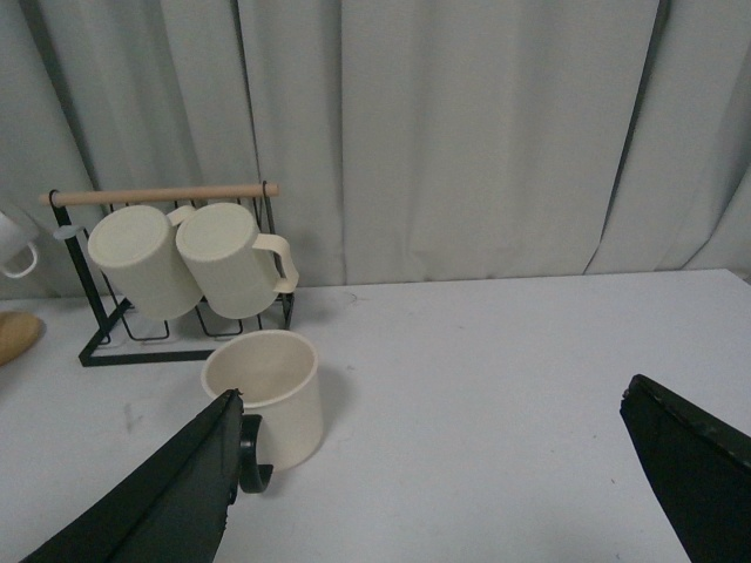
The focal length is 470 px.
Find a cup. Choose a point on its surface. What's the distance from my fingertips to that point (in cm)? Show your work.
Where the fingertips would meet: pixel (412, 392), depth: about 10.0 cm
Cup: pixel (270, 364), depth: about 43.0 cm
Forward = object depth - fingertip depth = 43.0 - 10.0 = 33.0 cm
Right of the fingertips: about -10.5 cm
Down from the fingertips: about 4.8 cm
Distance = sqrt(forward^2 + right^2 + down^2) = sqrt(33.0^2 + (-10.5)^2 + 4.8^2) = 35.0 cm
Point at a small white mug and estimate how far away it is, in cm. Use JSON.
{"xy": [225, 252], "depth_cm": 41.5}
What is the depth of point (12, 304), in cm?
63.1
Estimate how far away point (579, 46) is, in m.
0.466
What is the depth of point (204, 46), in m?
0.445
